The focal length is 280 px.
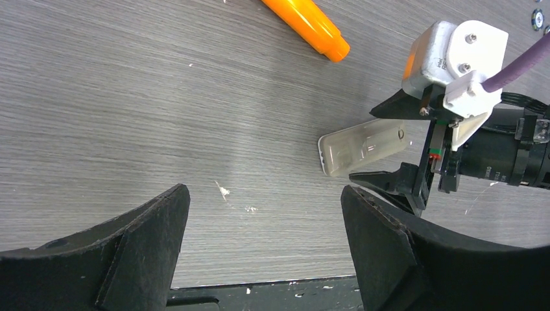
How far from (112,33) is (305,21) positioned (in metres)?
0.177

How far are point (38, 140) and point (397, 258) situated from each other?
265 millimetres

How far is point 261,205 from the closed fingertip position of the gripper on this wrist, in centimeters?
16.1

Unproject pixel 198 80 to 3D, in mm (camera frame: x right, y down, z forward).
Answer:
(-74, -73, 267)

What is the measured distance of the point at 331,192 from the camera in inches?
13.64

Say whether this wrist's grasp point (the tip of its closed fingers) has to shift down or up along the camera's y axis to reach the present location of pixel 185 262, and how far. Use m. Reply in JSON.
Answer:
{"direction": "down", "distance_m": 0.087}

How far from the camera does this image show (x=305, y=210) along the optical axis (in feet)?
1.088

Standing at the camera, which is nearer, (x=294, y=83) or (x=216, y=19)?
(x=216, y=19)

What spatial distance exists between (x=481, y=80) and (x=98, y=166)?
0.279m

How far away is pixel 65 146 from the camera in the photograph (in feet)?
0.744

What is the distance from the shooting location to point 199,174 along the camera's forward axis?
0.275 meters

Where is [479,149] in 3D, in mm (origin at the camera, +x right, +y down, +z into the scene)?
(152, -4, 207)

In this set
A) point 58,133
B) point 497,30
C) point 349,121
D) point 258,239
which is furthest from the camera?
point 349,121

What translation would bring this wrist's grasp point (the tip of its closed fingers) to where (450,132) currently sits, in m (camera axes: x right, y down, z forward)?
(0.127, -0.035, 0.047)

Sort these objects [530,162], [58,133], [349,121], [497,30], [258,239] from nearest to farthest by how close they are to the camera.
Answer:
[497,30] < [530,162] < [58,133] < [258,239] < [349,121]

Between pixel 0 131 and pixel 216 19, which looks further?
pixel 216 19

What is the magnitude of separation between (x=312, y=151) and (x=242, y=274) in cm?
15.8

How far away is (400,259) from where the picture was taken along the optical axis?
85 millimetres

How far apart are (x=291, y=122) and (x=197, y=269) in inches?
7.22

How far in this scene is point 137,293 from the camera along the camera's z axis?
8.9 centimetres

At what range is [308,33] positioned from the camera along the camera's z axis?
0.290m

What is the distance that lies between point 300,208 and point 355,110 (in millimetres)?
140

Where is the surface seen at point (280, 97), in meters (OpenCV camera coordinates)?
(0.006, -0.064, 0.306)

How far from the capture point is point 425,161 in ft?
0.653

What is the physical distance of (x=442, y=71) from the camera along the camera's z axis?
6.23 inches

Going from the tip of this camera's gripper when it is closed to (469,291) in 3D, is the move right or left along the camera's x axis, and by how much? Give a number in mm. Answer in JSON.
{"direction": "right", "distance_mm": 44}

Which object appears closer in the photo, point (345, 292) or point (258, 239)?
point (258, 239)
